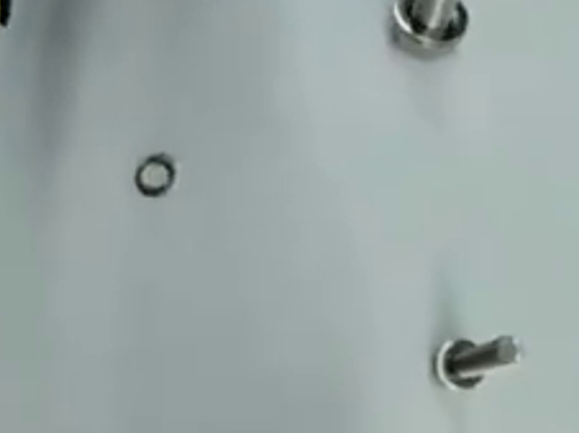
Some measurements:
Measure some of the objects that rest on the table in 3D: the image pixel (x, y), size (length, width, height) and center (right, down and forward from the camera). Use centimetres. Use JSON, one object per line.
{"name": "metal bolt", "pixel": [459, 365], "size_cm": [1.5, 1.1, 6.0], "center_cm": [6.2, 4.9, 17.2]}

